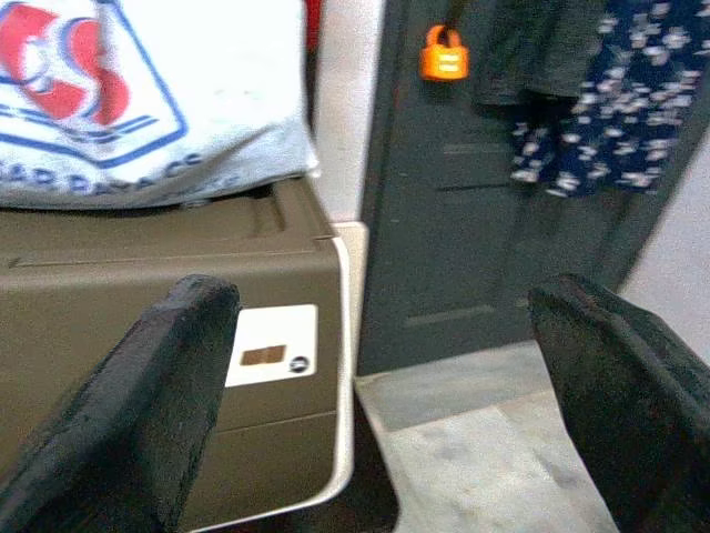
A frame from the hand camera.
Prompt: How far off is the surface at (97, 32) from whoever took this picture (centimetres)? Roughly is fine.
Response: By my estimate, the surface at (97, 32) is 25 centimetres from the camera.

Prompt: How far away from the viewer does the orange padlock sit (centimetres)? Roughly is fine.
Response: The orange padlock lies at roughly 68 centimetres from the camera.

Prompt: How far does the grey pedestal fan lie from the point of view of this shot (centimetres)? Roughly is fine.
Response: I don't see a grey pedestal fan.

